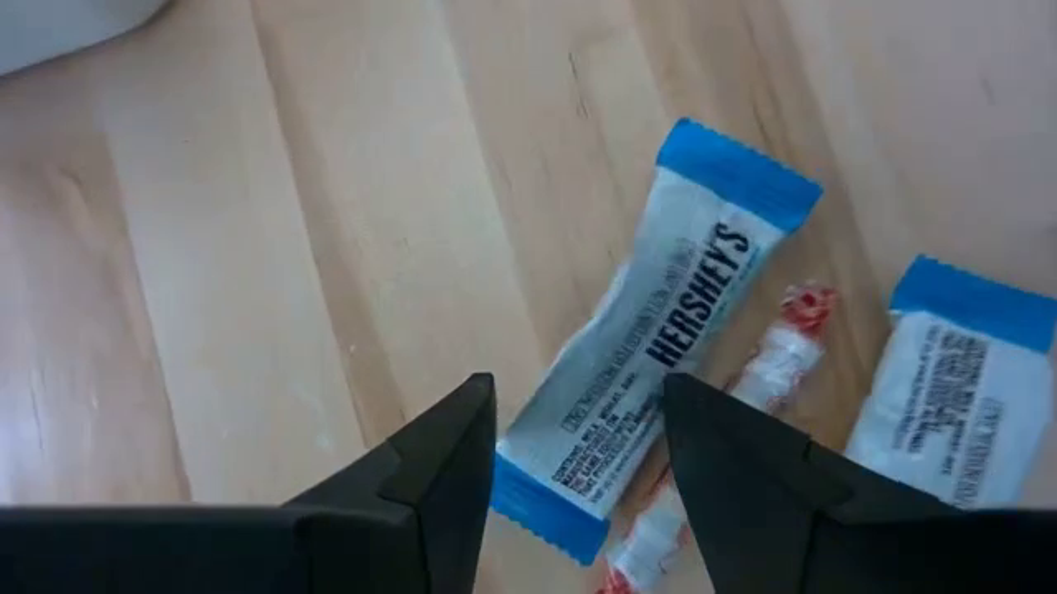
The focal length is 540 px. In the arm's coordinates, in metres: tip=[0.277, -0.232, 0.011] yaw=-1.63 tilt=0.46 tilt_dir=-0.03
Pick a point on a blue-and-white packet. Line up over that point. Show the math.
Blue-and-white packet: pixel (659, 332)
Going straight down, the gripper lands at: (582, 394)
Error right in the image ≈ 0.015 m
Error up in the image ≈ 0.012 m
Image right, in the arm's axes = (cos(yaw), sin(yaw)) = (cos(-1.63), sin(-1.63)) = (-0.059, -0.998)
Image up, in the arm's axes = (-sin(yaw), cos(yaw)) = (0.998, -0.059)
Move = error right × image right + error up × image up = 0.015 × (-0.059, -0.998) + 0.012 × (0.998, -0.059) = (0.011, -0.016) m
New position = tip + move = (0.277, -0.232) + (0.011, -0.016) = (0.288, -0.248) m
Length of the move = √(0.011² + (-0.016)²) = 0.019 m
Lined up before the move (within 0.02 m)? 0.019 < 0.02, so yes
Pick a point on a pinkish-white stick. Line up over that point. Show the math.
Pinkish-white stick: pixel (773, 370)
Going straight down, the gripper lands at: (582, 394)
Error right in the image ≈ 0.040 m
Error up in the image ≈ 0.004 m
Image right, in the arm's axes = (cos(yaw), sin(yaw)) = (cos(-1.63), sin(-1.63)) = (-0.059, -0.998)
Image up, in the arm's axes = (-sin(yaw), cos(yaw)) = (0.998, -0.059)
Move = error right × image right + error up × image up = 0.040 × (-0.059, -0.998) + 0.004 × (0.998, -0.059) = (0.002, -0.040) m
New position = tip + move = (0.277, -0.232) + (0.002, -0.040) = (0.279, -0.272) m
Length of the move = √(0.002² + (-0.040)²) = 0.040 m
Lined up before the move (within 0.02 m)? 0.040 ≥ 0.02, so no
